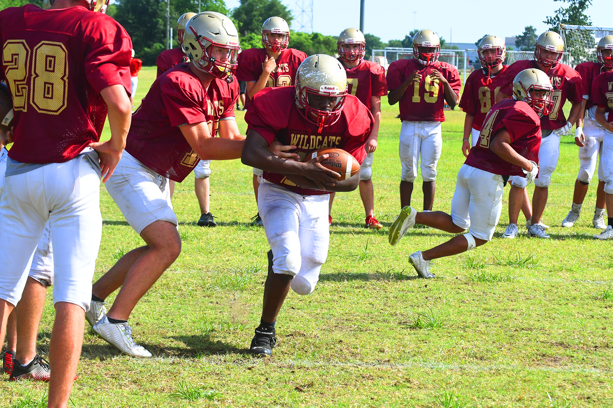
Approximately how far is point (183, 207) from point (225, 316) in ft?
26.3

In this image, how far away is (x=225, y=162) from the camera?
26547mm

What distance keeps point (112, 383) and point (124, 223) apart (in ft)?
26.6

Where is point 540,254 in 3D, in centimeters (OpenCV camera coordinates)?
(250, 54, 1305)

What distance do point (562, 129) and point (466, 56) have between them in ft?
191

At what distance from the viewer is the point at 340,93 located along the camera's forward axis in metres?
7.64

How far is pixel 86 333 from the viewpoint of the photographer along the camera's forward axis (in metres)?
8.47

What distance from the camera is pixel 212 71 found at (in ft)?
25.9

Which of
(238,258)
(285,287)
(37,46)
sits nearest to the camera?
(37,46)

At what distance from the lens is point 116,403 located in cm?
648

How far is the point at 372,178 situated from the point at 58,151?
17.1 metres

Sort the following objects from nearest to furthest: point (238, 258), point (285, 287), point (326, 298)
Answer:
point (285, 287) → point (326, 298) → point (238, 258)

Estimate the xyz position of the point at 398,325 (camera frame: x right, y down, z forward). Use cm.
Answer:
(67, 89, 891)

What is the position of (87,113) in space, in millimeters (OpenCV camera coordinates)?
(-1061, -442, 5930)

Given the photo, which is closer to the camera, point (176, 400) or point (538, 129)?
point (176, 400)

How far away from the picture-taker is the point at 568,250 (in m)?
13.4

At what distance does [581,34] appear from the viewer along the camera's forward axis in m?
43.5

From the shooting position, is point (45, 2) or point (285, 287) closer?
point (45, 2)

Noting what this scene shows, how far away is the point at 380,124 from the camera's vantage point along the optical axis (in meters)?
45.5

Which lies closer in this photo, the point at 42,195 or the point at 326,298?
the point at 42,195

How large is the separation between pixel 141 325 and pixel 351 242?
538cm

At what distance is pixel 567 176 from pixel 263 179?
609 inches

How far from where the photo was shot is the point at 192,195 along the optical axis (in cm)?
1894
